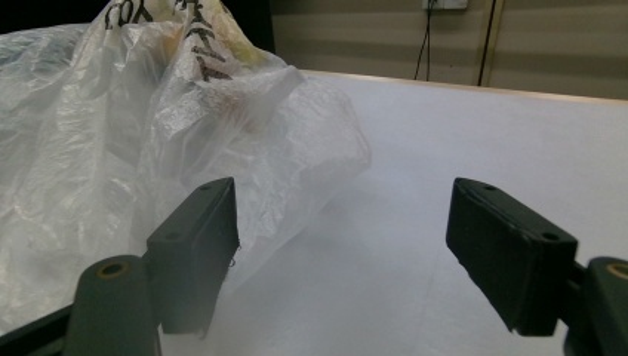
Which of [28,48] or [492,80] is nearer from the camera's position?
[28,48]

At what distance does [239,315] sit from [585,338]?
0.174m

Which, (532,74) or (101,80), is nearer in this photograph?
(101,80)

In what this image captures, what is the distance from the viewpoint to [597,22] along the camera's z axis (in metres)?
1.155

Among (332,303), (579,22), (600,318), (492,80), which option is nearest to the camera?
(600,318)

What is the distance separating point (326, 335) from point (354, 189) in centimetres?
13.3

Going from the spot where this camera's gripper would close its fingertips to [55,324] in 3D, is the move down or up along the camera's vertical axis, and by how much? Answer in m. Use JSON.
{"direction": "down", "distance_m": 0.020}

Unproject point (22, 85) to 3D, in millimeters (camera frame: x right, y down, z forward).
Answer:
(-204, -65, 225)

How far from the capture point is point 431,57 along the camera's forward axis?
4.744ft

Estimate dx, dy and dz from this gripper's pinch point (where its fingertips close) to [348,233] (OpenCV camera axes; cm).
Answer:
(1.7, 3.5, 12.7)

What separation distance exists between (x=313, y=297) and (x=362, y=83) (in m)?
0.363

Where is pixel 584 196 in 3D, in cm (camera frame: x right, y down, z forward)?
(20.4, 1.4, 24.1)

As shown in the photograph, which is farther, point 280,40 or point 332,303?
point 280,40

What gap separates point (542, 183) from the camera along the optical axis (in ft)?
0.845

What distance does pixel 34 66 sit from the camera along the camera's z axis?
23.5cm

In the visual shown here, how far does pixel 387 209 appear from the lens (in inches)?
10.07

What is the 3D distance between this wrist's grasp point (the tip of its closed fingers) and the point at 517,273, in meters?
0.057

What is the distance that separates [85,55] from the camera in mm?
234

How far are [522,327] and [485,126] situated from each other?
31.4 cm

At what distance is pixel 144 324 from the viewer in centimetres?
5.2

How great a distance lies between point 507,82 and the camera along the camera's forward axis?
4.548 feet

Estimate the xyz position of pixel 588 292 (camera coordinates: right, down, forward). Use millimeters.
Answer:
(52, 22, 60)

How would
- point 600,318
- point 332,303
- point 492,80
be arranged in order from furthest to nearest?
1. point 492,80
2. point 332,303
3. point 600,318

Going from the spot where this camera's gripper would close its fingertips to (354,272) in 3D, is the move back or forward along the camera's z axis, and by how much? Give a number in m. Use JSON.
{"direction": "forward", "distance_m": 0.098}

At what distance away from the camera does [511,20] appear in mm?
1260

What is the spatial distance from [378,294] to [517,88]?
1528 millimetres

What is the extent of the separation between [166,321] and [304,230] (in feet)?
0.596
